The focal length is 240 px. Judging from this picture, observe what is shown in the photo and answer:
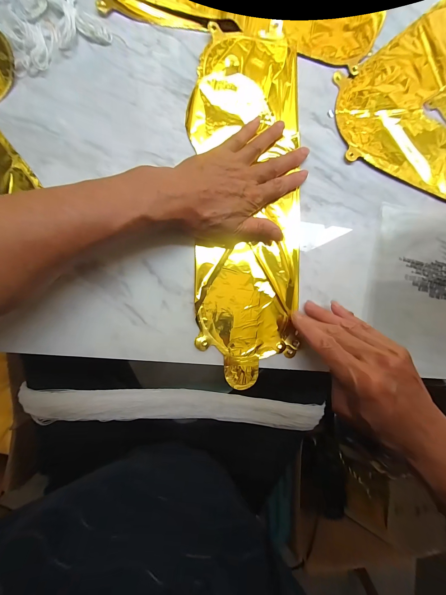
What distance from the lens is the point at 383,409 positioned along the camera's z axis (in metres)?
0.202

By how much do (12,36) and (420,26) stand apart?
524mm

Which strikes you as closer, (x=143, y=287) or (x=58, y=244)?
(x=58, y=244)

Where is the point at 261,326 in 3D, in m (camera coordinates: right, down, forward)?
(0.045, 0.035, 0.286)

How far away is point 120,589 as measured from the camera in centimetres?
17.3

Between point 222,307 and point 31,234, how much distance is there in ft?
0.600

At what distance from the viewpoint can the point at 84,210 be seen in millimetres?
193

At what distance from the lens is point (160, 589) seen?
185 millimetres

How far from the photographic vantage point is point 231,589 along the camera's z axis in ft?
0.656

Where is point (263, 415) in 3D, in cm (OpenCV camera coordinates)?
(7.9, 23.0, 46.9)

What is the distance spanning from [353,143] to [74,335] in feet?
1.349

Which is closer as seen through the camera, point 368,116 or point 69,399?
point 368,116

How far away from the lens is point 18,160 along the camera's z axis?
256 millimetres

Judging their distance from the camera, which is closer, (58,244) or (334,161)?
(58,244)

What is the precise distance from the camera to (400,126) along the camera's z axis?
0.329 m

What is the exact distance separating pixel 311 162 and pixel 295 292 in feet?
0.552

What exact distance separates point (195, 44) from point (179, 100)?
0.239 feet

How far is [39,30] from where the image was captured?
25.6 cm

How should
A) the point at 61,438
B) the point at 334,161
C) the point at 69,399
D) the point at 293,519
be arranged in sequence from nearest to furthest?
the point at 334,161 < the point at 69,399 < the point at 61,438 < the point at 293,519

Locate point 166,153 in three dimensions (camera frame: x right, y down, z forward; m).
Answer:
(-0.066, -0.169, 0.283)

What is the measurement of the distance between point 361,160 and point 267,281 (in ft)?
0.677

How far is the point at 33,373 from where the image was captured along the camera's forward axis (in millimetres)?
416

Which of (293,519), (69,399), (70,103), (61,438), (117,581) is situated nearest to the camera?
(117,581)
